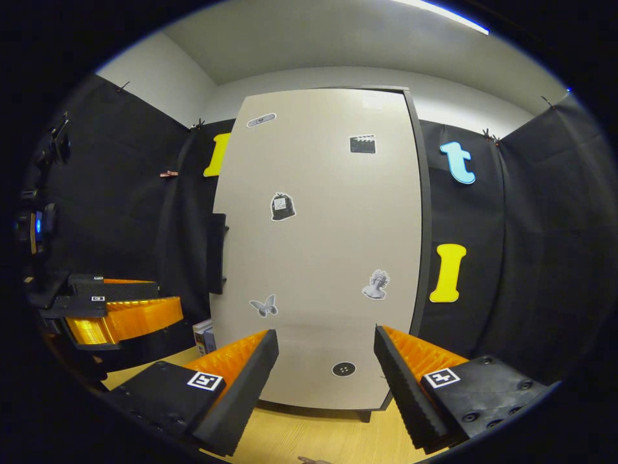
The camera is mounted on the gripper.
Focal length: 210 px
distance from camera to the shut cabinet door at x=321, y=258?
The shut cabinet door at x=321, y=258 sits about 30.7 cm away.
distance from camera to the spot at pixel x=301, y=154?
The spot at pixel x=301, y=154 sits about 33.9 cm away.
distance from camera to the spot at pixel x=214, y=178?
The spot at pixel x=214, y=178 sits about 94.5 cm away.
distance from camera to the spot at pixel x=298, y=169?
The spot at pixel x=298, y=169 sits about 33.7 cm away.
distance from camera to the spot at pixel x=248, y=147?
The spot at pixel x=248, y=147 sits about 37.0 cm away.
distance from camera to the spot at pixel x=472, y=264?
The spot at pixel x=472, y=264 sits about 70.9 cm away.
